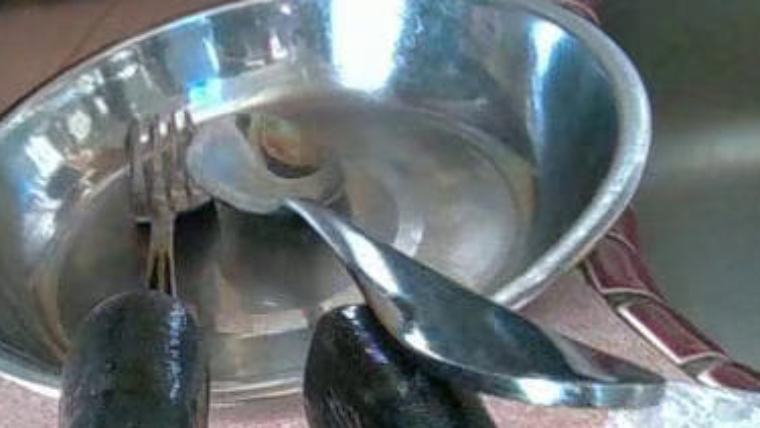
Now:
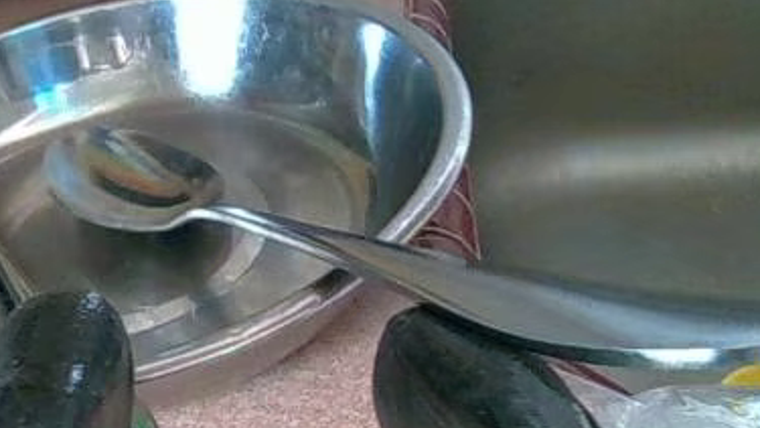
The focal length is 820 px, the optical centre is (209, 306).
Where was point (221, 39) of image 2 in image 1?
[377, 34]
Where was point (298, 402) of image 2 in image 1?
hidden
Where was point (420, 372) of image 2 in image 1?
on the gripper
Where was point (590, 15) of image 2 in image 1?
out of view
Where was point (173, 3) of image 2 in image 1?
out of view
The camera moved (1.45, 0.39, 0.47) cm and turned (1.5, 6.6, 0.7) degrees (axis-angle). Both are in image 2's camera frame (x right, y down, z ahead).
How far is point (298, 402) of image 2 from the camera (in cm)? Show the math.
Match in image 1: hidden, so can't triangulate
Depth: about 15.7 cm
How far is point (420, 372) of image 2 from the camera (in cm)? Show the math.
Match in image 1: it moves with the camera, so can't triangulate
Depth: about 8.9 cm
